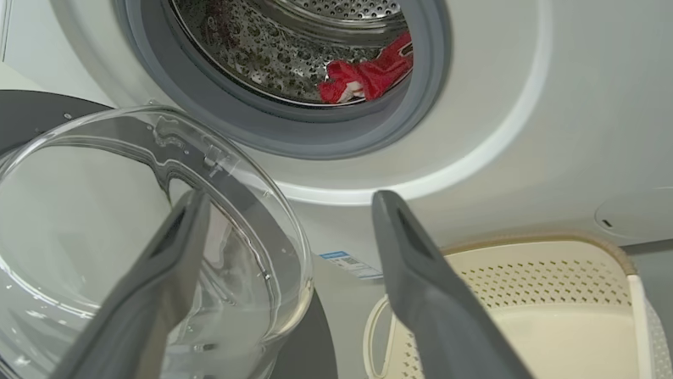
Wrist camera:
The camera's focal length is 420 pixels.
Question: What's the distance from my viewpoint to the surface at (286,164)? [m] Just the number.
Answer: 0.561

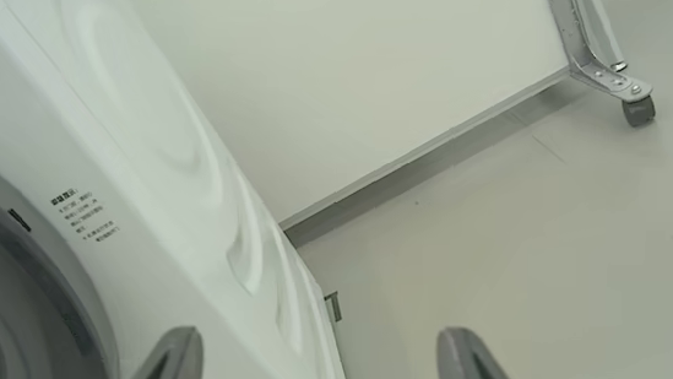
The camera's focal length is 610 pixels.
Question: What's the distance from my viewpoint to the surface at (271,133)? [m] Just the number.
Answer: 1.089

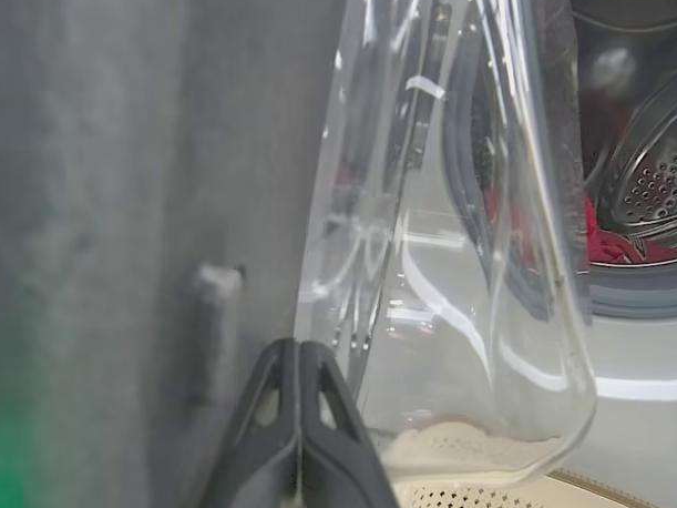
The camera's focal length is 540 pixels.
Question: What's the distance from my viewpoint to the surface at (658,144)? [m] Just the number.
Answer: 0.480

